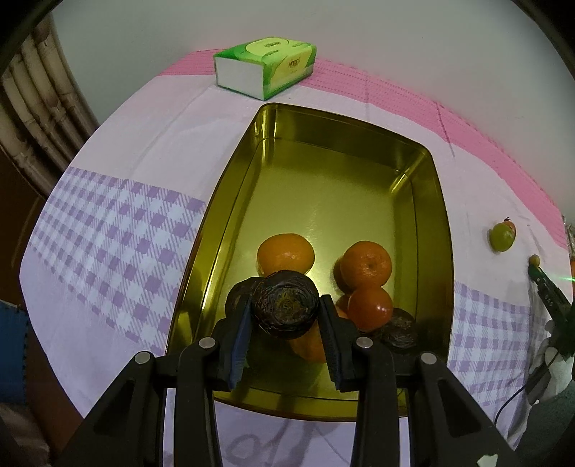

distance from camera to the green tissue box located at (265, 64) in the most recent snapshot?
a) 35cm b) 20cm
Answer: b)
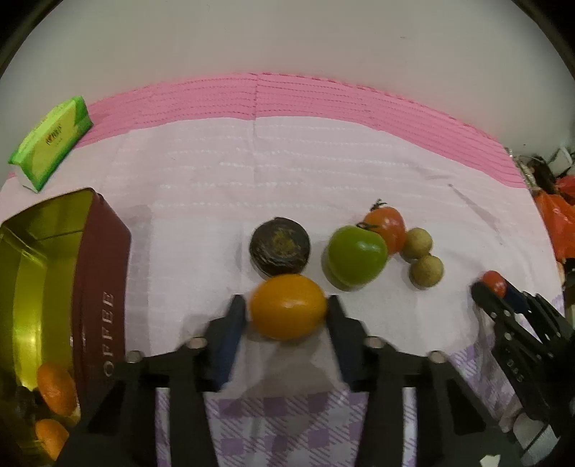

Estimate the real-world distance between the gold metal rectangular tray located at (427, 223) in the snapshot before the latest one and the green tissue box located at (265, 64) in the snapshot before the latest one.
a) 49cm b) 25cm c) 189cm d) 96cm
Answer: b)
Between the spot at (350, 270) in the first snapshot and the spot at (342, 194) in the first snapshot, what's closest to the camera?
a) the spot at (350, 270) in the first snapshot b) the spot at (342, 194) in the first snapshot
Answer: a)
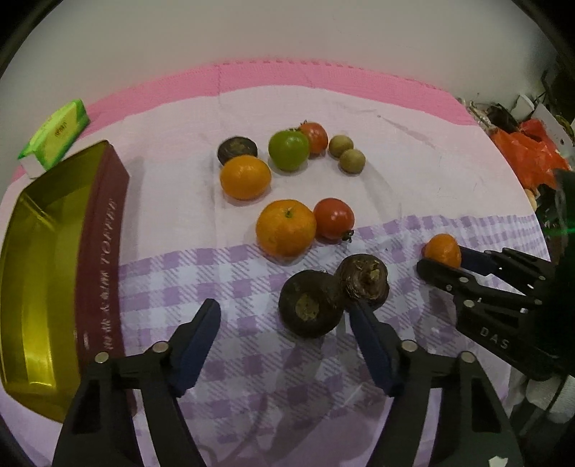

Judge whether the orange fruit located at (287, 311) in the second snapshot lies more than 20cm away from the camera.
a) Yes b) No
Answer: b)
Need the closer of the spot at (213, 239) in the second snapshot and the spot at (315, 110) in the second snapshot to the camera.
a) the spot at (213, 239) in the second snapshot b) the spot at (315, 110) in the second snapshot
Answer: a)
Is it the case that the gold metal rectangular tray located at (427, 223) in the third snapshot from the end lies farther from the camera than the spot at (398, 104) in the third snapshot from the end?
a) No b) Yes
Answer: a)
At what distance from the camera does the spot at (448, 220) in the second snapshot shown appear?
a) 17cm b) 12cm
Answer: a)
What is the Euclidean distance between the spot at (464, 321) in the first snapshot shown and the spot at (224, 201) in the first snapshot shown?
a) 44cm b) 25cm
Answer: b)
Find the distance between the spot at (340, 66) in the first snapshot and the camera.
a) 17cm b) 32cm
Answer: b)
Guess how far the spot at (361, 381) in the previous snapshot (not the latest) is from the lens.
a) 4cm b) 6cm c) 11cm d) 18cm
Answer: b)
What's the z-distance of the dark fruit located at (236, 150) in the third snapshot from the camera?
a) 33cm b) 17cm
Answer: b)
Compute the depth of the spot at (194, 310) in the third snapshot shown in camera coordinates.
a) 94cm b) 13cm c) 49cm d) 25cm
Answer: b)
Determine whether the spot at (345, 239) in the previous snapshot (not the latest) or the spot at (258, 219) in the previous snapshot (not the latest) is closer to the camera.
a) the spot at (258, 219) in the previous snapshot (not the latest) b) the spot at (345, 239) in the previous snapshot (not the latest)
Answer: b)
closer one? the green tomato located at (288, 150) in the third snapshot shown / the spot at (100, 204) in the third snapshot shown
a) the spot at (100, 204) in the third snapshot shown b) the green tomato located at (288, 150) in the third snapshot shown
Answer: a)
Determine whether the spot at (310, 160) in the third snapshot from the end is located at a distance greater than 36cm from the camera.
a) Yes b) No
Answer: b)
